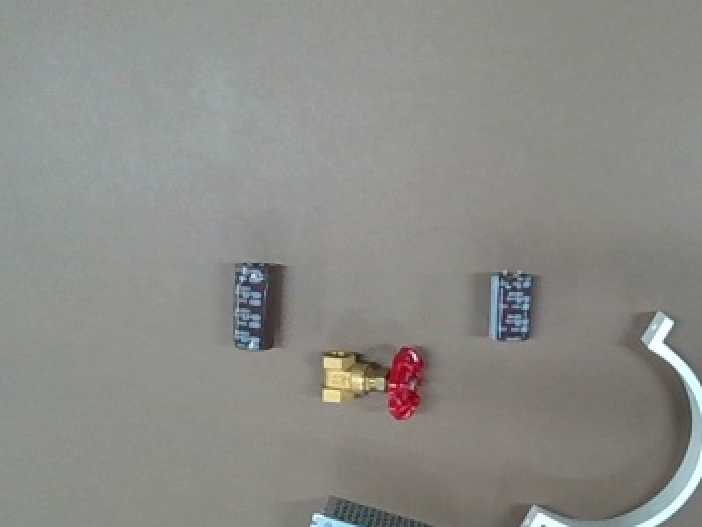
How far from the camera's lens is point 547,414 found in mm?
568

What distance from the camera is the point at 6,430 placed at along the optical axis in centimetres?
62.1

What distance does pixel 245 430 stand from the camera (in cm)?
59.8

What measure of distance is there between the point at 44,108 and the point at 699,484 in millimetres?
563

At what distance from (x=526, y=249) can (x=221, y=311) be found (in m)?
0.232

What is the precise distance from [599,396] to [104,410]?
1.250ft

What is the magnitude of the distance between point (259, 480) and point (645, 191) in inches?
14.34

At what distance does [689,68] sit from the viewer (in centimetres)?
53.4

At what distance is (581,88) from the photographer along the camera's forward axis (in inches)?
21.43

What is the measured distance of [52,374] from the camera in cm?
61.2

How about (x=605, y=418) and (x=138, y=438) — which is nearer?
(x=605, y=418)

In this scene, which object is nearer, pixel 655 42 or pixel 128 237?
pixel 655 42

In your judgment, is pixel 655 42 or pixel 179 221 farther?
pixel 179 221

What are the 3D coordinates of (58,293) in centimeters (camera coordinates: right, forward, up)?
(-21.9, 60.5, -2.4)

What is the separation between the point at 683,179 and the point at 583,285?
10.3 cm

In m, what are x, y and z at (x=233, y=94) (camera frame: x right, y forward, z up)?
(-0.083, 0.575, 0.120)

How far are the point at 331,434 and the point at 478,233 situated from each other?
0.623 feet

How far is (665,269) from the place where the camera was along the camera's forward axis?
54.7 cm

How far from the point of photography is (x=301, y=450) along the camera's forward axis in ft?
1.949

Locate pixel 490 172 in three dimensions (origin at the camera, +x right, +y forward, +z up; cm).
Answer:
(10.1, 55.8, 6.6)

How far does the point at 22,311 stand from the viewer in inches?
24.01
